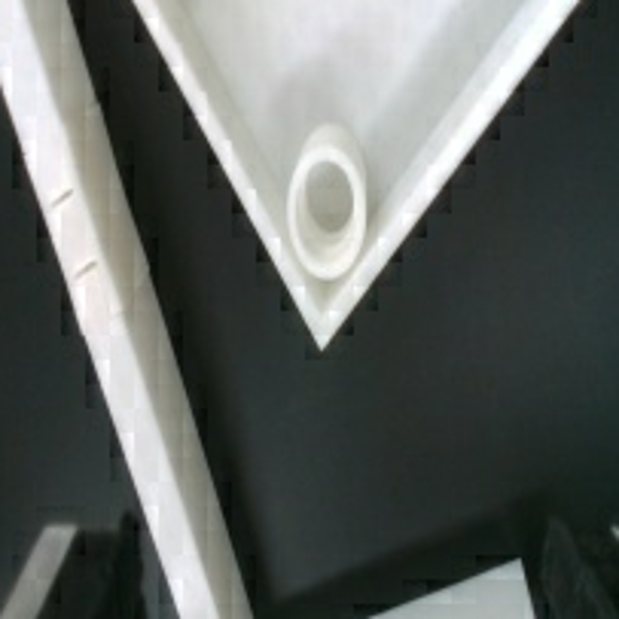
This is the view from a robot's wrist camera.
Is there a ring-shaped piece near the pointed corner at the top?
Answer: Yes, a round, hollow piece sits just inside that corner.
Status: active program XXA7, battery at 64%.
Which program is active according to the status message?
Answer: The active program is XXA7.
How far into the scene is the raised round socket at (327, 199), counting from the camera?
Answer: 21.9 cm
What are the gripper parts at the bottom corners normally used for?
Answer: Grasping and holding objects.
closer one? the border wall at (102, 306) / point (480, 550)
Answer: the border wall at (102, 306)
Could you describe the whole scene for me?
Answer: A white tray-like piece with raised edges points its corner down into the view, with a short hollow tube standing inside it. A long white bar runs diagonally down the left side over a dark surface. Part of another pale object shows at the bottom, and blurry gripper parts appear in the lower corners.
